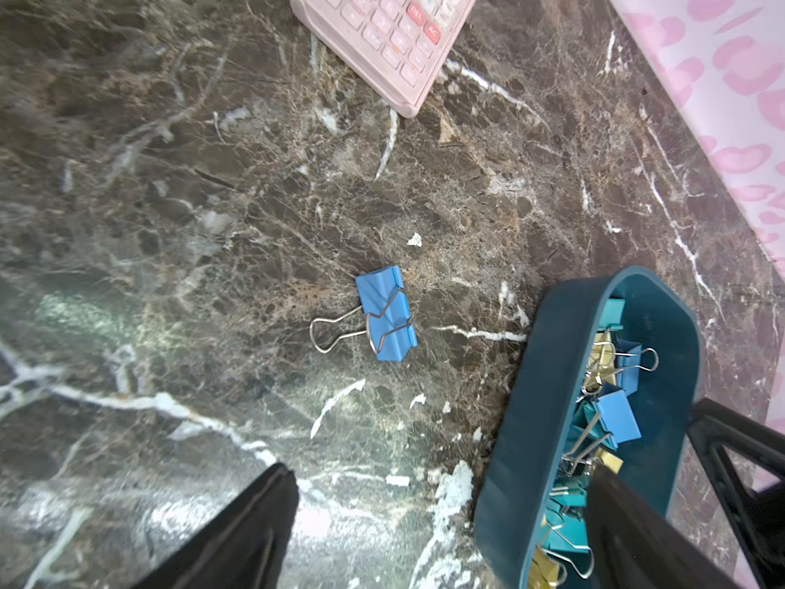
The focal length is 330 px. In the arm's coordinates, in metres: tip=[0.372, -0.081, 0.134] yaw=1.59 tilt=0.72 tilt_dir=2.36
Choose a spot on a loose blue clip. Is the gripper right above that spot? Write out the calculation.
Loose blue clip: pixel (386, 313)
Going straight down, the gripper lands at: (331, 386)
Offset right in the picture ≈ 0.025 m
Offset up in the picture ≈ 0.041 m
Picture right, in the arm's axes = (cos(yaw), sin(yaw)) = (cos(1.59), sin(1.59)) = (-0.019, 1.000)
Picture up, in the arm's axes = (-sin(yaw), cos(yaw)) = (-1.000, -0.019)
Move = offset right × picture right + offset up × picture up = 0.025 × (-0.019, 1.000) + 0.041 × (-1.000, -0.019) = (-0.041, 0.024) m
Target = tip + move = (0.372, -0.081) + (-0.041, 0.024) = (0.331, -0.057) m
Length of the move = √((-0.041)² + 0.024²) = 0.048 m
Lined up (within 0.02 m)? 0.048 ≥ 0.02, so no
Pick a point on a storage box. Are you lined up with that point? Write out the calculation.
Storage box: pixel (538, 384)
Going straight down, the gripper lands at: (331, 386)
Offset right in the picture ≈ 0.133 m
Offset up in the picture ≈ -0.009 m
Picture right, in the arm's axes = (cos(yaw), sin(yaw)) = (cos(1.59), sin(1.59)) = (-0.019, 1.000)
Picture up, in the arm's axes = (-sin(yaw), cos(yaw)) = (-1.000, -0.019)
Move = offset right × picture right + offset up × picture up = 0.133 × (-0.019, 1.000) + (-0.009) × (-1.000, -0.019) = (0.006, 0.133) m
Target = tip + move = (0.372, -0.081) + (0.006, 0.133) = (0.378, 0.052) m
Length of the move = √(0.006² + 0.133²) = 0.133 m
Lined up (within 0.02 m)? 0.133 ≥ 0.02, so no
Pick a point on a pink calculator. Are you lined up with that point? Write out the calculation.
Pink calculator: pixel (386, 41)
Going straight down, the gripper lands at: (331, 386)
Offset right in the picture ≈ 0.024 m
Offset up in the picture ≈ 0.186 m
Picture right, in the arm's axes = (cos(yaw), sin(yaw)) = (cos(1.59), sin(1.59)) = (-0.019, 1.000)
Picture up, in the arm's axes = (-sin(yaw), cos(yaw)) = (-1.000, -0.019)
Move = offset right × picture right + offset up × picture up = 0.024 × (-0.019, 1.000) + 0.186 × (-1.000, -0.019) = (-0.186, 0.020) m
Target = tip + move = (0.372, -0.081) + (-0.186, 0.020) = (0.186, -0.061) m
Length of the move = √((-0.186)² + 0.020²) = 0.187 m
Lined up (within 0.02 m)? 0.187 ≥ 0.02, so no
